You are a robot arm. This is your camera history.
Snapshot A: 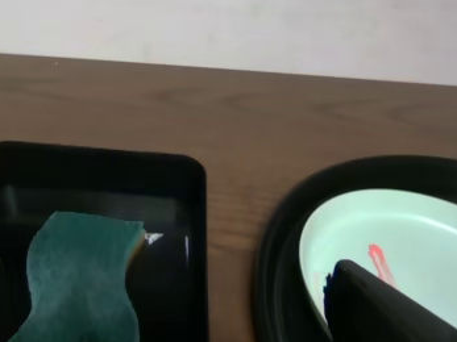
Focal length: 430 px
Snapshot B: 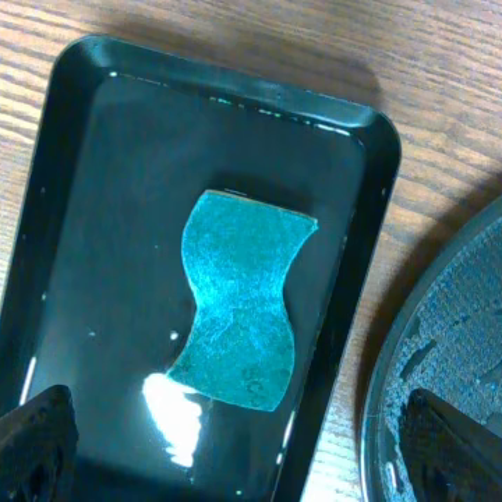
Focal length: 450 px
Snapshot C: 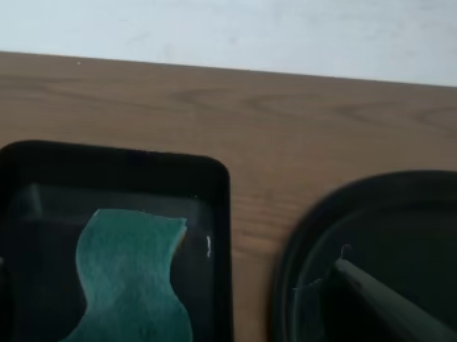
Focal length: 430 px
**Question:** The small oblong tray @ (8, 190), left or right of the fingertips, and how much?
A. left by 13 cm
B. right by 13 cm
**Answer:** A

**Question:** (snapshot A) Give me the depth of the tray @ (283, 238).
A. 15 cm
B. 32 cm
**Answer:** B

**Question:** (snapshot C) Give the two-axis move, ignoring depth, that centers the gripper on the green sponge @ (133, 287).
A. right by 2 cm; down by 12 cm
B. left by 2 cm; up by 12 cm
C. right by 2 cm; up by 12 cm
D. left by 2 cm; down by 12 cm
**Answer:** D

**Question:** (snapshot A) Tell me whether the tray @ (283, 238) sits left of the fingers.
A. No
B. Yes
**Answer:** A

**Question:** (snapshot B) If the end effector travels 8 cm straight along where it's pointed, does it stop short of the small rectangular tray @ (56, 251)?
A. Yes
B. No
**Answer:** A

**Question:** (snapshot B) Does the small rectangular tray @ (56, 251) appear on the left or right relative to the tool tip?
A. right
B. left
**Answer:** B

